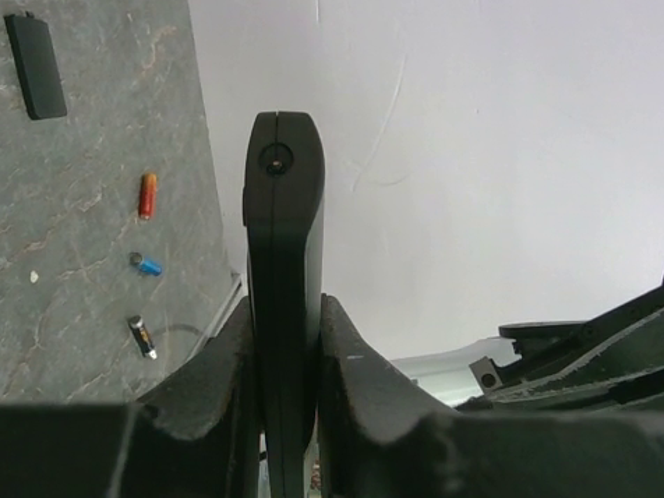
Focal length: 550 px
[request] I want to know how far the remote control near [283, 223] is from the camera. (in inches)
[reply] about 3.3 inches
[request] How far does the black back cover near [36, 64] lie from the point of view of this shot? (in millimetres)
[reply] about 303 millimetres
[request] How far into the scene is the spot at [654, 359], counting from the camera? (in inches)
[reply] about 7.7 inches
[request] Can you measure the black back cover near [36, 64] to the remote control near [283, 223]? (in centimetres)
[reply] about 29.1 centimetres
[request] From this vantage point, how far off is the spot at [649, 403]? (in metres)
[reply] about 0.183 metres
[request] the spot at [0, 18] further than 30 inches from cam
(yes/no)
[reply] no
